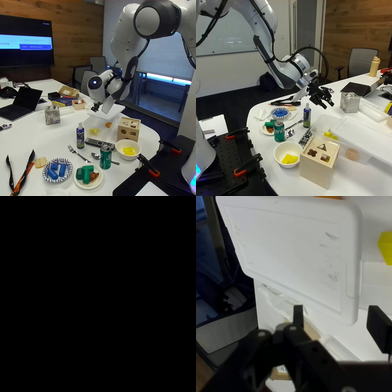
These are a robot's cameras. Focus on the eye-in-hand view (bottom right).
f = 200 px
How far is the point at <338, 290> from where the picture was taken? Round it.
33 cm

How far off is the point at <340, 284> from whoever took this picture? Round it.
32 cm

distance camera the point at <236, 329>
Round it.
128 cm

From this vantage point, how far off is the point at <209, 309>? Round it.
215 cm

